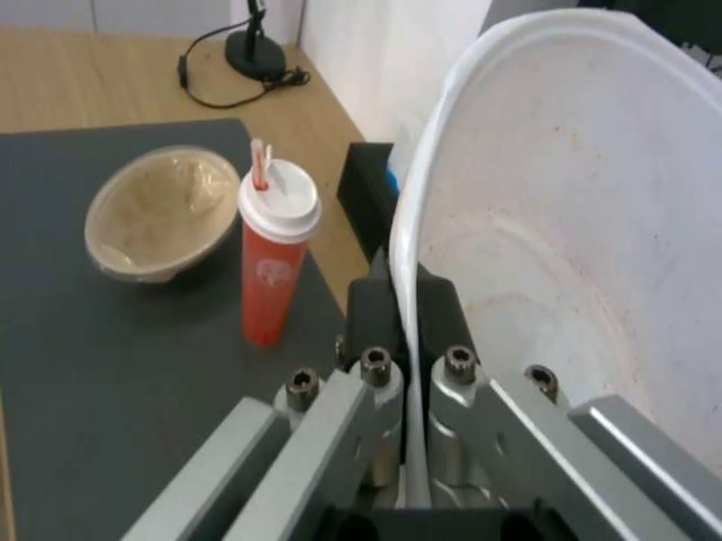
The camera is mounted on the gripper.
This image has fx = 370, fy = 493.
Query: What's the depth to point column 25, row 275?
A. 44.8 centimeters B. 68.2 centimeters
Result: A
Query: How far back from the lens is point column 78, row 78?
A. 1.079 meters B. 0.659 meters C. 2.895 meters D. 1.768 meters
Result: B
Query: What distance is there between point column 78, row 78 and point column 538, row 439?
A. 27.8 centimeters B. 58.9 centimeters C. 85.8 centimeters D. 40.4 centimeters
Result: C
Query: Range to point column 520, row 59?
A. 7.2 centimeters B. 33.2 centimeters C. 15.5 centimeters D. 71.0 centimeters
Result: C
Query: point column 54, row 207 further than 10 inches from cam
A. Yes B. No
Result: A
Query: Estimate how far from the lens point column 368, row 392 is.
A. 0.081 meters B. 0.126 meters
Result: A
